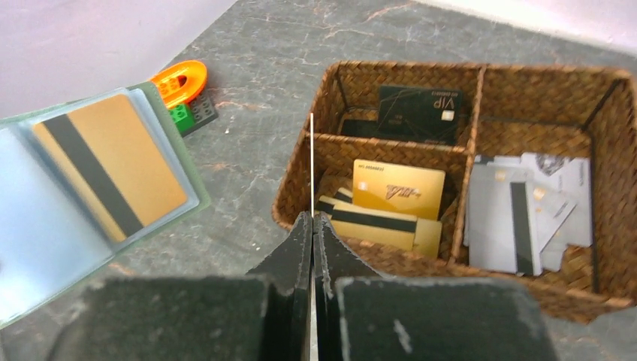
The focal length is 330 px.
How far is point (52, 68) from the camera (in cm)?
51.8
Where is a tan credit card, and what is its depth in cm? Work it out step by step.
Location: (396, 188)
Endpoints: (353, 181), (441, 196)
Apparent size = √((441 − 353)² + (196 − 181)²) = 89 px
Real size ≈ 8.5 cm
Depth = focal length × real size / apparent size = 330 × 8.5 / 89 = 31.5 cm
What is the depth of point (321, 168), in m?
0.361
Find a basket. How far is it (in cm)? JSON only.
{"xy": [540, 109], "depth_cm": 31.7}
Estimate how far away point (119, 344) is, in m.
0.030
